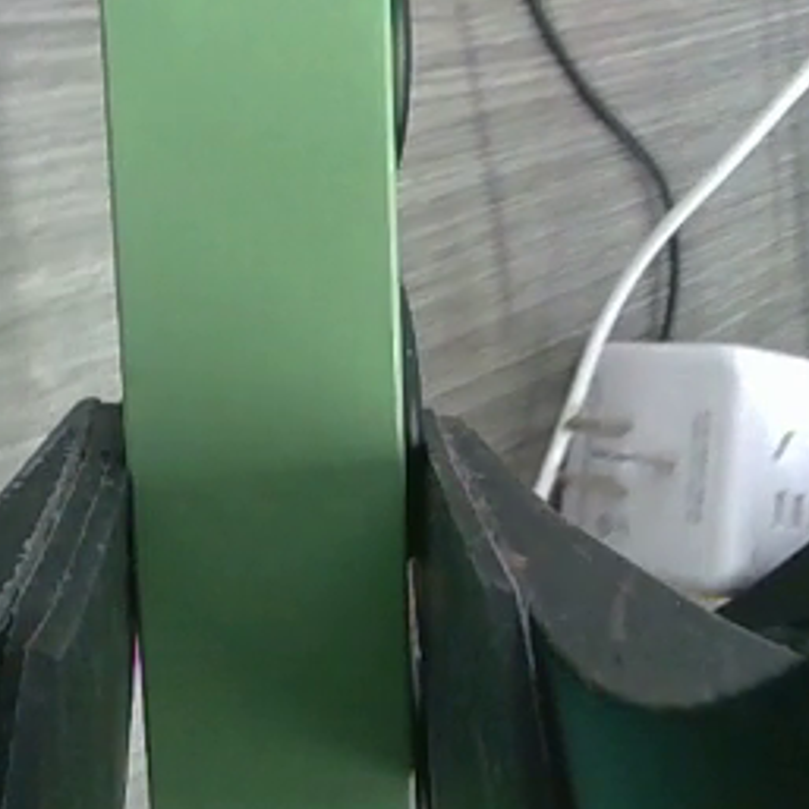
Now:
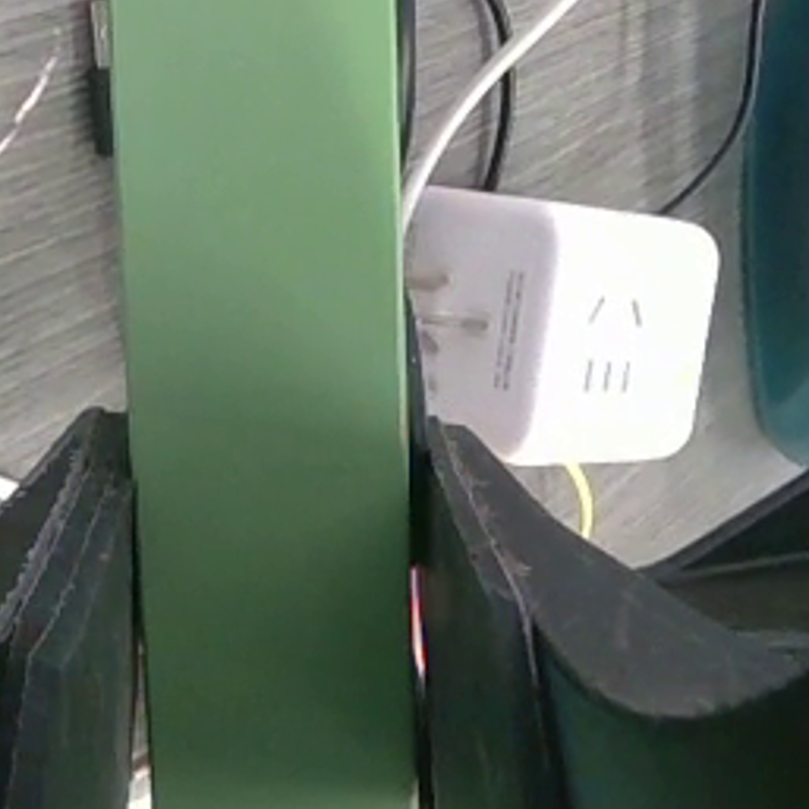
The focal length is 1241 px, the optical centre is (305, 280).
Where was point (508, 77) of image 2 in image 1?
[674, 245]
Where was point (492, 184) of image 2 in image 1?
[667, 341]
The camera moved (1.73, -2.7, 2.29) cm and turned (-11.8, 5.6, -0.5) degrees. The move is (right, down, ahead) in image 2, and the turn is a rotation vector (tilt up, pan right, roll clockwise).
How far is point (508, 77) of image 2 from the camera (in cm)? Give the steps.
In image 1: (674, 245)
Lens distortion: small
Without the rotation = (674, 245) rotated by (11.8, -5.6, 0.5) degrees = (554, -9)
Shift in y = -9 - 77 = -86 px
Pixels from centre = -9 - 280 = -289 px
Depth = (focal length × move down - pixels from centre × move ahead) / shift = (1241 × (-2.7) - (-289) × 2.29) / (-86) = (-3350.7 - (-661.81)) / (-86) = -2688.89 / (-86) = 31.3 cm
